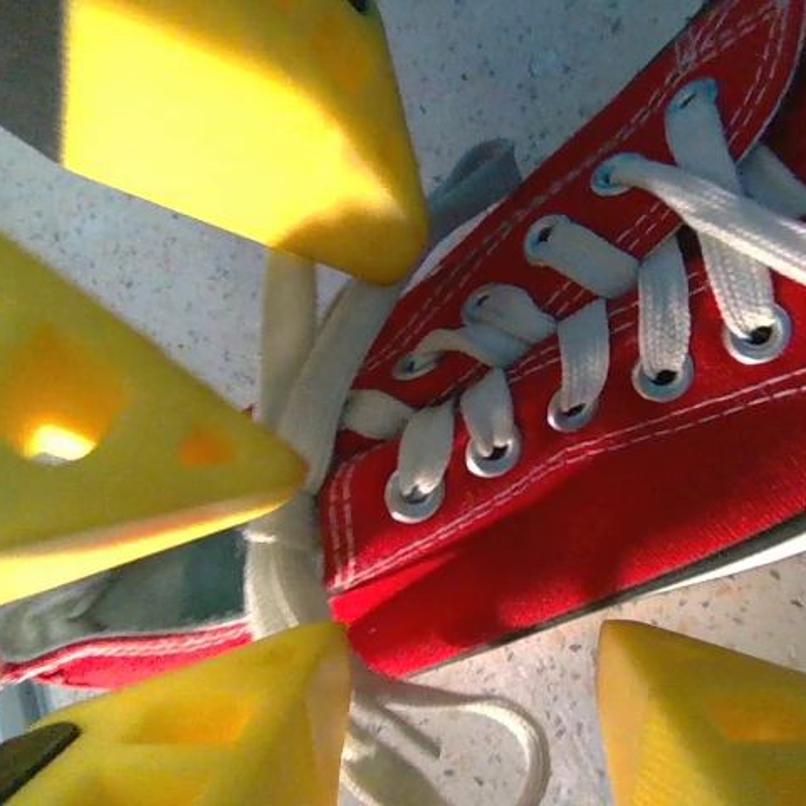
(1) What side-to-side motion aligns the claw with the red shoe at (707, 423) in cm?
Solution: 3.9 cm right
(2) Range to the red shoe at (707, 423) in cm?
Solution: 10.7 cm
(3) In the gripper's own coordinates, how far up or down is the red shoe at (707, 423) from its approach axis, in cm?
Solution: 2.3 cm up
